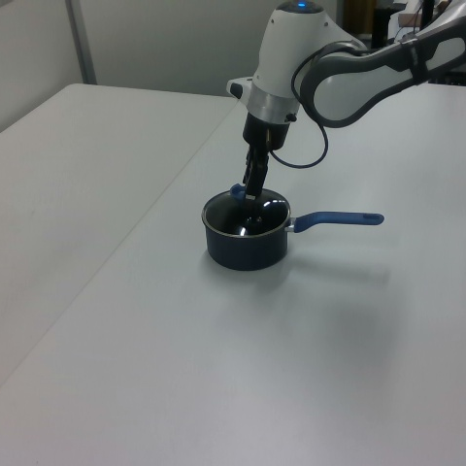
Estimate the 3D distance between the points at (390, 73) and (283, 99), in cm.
18.4
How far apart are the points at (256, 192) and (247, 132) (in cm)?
10.3
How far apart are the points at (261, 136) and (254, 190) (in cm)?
9.3
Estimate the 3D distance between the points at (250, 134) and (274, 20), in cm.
18.7
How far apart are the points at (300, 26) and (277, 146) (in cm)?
20.4
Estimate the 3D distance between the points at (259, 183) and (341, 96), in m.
0.229
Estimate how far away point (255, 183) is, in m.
0.995
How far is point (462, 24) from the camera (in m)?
0.772
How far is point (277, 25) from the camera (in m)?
0.878
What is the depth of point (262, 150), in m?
0.994
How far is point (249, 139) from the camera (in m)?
0.993
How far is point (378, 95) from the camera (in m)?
0.823
